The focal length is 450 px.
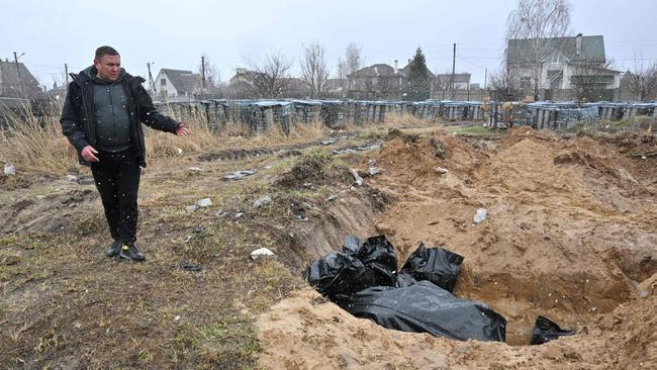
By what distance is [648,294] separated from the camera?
3.66 m

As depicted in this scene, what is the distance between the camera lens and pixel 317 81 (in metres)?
39.2

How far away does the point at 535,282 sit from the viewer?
4918 millimetres

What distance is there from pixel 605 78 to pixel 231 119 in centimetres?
2577

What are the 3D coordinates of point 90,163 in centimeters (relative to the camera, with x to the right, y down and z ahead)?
(-179, -16, 341)

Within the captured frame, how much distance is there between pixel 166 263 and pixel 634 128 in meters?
14.4

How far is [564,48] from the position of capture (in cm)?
3158

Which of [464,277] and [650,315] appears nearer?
[650,315]

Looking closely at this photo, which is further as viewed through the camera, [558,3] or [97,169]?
[558,3]

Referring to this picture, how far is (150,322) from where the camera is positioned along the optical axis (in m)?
2.84

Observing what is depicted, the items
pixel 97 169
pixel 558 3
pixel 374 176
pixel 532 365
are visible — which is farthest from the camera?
pixel 558 3

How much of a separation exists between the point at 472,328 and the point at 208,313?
189 centimetres

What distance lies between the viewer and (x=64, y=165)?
8273 millimetres

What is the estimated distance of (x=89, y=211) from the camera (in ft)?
16.6

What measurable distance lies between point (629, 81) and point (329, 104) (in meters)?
23.3

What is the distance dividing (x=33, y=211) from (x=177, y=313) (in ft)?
12.0

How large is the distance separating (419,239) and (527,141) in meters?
4.77

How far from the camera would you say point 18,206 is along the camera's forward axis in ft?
18.8

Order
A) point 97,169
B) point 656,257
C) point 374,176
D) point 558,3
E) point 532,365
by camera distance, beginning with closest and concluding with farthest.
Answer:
point 532,365
point 97,169
point 656,257
point 374,176
point 558,3

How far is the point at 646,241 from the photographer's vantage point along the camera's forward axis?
498 centimetres

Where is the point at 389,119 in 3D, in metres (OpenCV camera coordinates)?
(2.80, -2.98, 20.66)

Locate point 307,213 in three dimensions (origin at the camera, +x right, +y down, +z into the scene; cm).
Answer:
(-24, 33, 515)

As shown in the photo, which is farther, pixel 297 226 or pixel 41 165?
pixel 41 165
